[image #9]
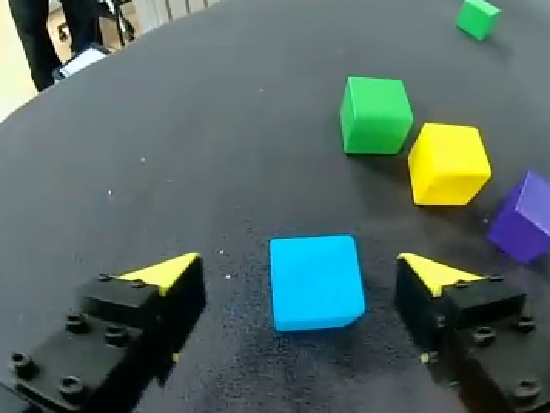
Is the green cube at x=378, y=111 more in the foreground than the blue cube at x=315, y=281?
no

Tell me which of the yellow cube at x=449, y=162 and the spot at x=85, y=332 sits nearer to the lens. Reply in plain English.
The spot at x=85, y=332, I think.

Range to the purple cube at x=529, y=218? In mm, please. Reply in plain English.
The depth is 112 millimeters.

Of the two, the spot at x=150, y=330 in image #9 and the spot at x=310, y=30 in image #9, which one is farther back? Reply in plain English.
The spot at x=310, y=30 in image #9, by depth.

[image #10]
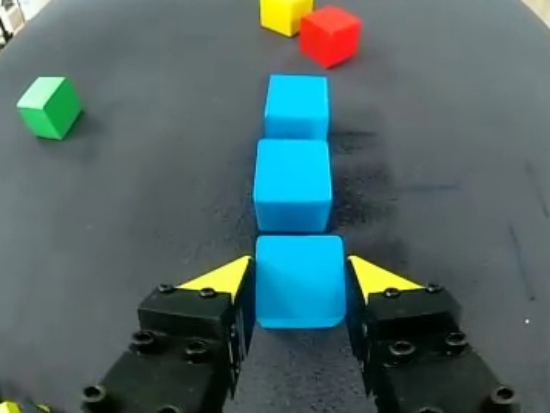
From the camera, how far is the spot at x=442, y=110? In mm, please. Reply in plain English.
Looks like 180 millimeters.

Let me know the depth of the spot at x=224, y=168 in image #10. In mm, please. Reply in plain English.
It's about 164 millimeters away.

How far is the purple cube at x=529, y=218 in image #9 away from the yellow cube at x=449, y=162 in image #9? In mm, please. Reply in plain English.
Close to 47 millimeters.

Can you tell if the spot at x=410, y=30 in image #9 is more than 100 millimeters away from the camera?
yes

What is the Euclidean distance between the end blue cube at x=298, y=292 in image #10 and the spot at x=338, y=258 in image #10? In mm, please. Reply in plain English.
Close to 17 millimeters.

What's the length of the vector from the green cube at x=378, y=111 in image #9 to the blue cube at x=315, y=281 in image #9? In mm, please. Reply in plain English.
Best guess: 86 millimeters.

